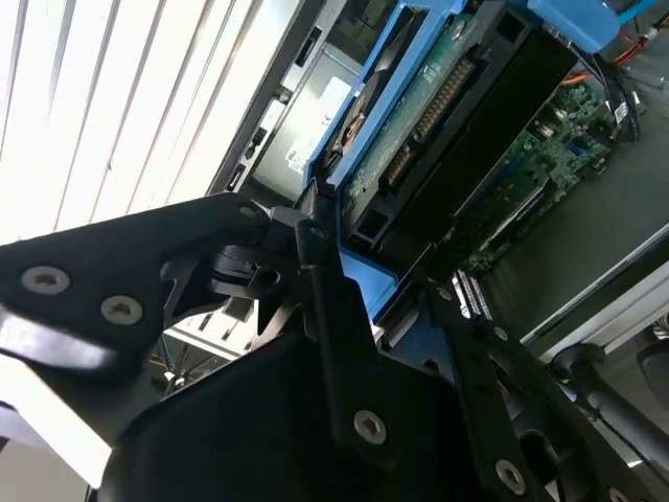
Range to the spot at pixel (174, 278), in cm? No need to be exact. 9 centimeters.
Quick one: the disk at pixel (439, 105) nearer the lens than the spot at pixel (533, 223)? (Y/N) Y
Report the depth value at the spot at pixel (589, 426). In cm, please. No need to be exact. The depth is 9 centimeters.
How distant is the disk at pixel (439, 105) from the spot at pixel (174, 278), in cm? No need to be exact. About 8 centimeters.
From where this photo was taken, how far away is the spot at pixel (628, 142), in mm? The camera is 435 millimeters from the spot at pixel (628, 142).
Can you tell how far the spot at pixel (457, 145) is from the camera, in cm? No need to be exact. The spot at pixel (457, 145) sits about 12 centimeters away.
